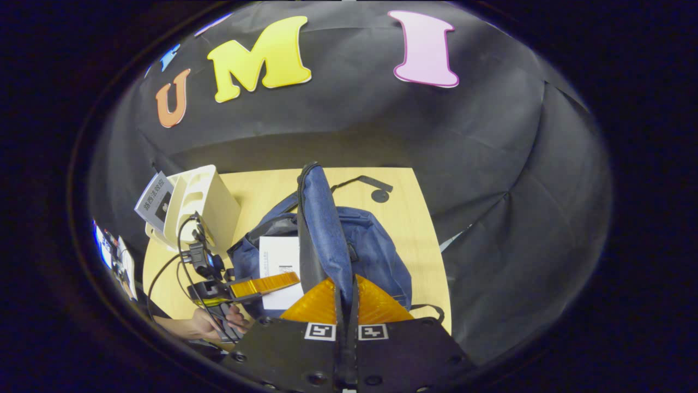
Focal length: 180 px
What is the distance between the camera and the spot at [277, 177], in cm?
64.6 cm

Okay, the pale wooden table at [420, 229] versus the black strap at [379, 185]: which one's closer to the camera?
The pale wooden table

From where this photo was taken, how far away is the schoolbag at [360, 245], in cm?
41.6 cm

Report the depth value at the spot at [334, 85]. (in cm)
35.7 cm

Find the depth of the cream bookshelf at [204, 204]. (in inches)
14.1 in

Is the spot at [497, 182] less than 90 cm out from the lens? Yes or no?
Yes

